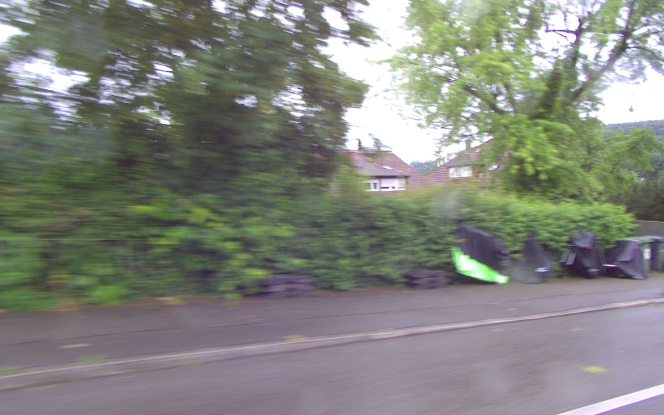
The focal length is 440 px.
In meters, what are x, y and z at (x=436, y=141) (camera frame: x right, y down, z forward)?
(4.39, -2.68, 18.65)

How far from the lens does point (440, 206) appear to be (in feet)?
28.8

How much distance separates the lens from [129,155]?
628cm

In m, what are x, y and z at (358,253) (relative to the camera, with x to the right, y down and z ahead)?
(0.48, 0.81, 8.05)

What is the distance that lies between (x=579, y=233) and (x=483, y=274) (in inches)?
134

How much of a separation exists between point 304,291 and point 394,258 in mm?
2102

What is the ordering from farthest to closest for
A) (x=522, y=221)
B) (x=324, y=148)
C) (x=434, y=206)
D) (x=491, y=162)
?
(x=491, y=162) > (x=522, y=221) > (x=434, y=206) > (x=324, y=148)

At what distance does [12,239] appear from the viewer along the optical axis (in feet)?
17.0

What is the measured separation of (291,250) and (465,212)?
3959 mm

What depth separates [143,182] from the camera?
628cm

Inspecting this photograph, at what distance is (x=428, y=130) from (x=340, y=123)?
37.4 feet

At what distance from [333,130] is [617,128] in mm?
34864

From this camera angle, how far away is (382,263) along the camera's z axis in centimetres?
827

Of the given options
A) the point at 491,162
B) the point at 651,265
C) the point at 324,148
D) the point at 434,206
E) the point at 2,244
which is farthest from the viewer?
the point at 491,162

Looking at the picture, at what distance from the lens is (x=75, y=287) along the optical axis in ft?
19.2

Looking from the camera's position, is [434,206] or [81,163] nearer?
[81,163]

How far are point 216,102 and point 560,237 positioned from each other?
8476mm

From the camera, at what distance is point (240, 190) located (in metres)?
6.88

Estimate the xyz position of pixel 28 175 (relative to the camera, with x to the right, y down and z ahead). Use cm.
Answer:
(-399, -41, 557)

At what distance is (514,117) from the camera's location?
13870mm

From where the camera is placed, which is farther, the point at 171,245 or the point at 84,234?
the point at 171,245

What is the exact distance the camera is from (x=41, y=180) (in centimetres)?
567
